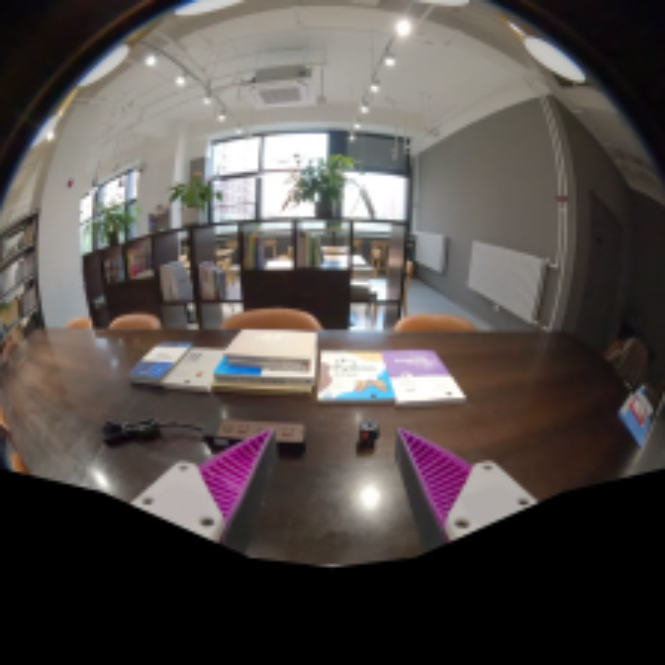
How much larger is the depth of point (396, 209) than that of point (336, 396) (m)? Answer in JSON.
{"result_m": 5.00}
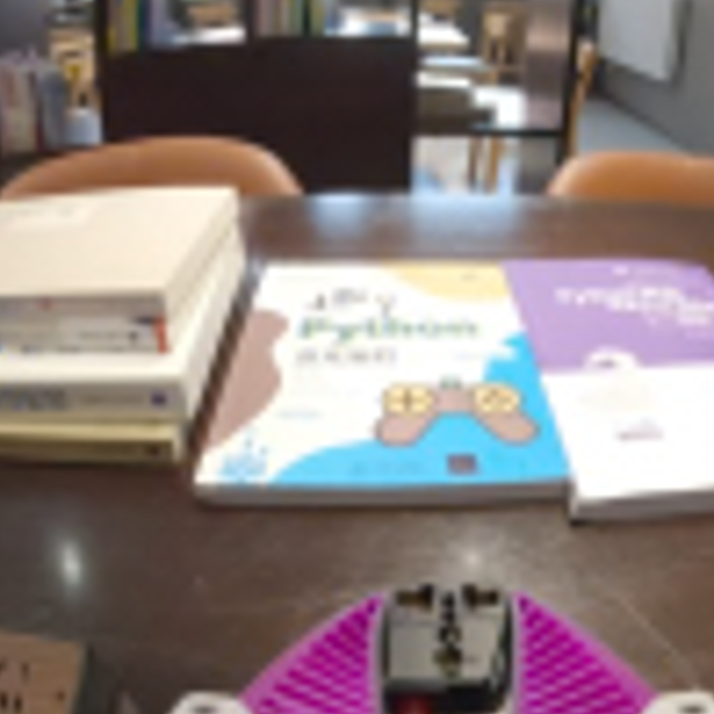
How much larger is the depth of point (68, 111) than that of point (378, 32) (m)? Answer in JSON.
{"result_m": 0.32}
